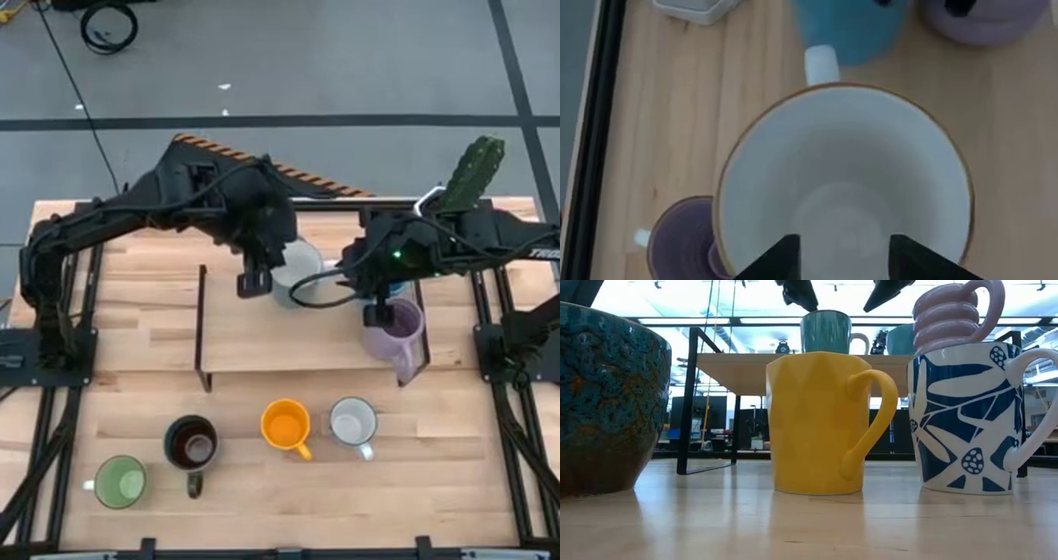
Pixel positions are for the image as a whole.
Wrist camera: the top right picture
(1) Left/right offset of the small purple mug near (680, 250) with respect to the end effector? Answer in centimeters. Round it. Say it as you would aloud.
Solution: Thirteen centimetres to the left.
(2) How deep is the blue mug near (838, 12) relative to the fingertips, in the gripper's pointing direction? Answer in centimeters. Round it. Say it as you would aloud.
Solution: Fifteen centimetres.
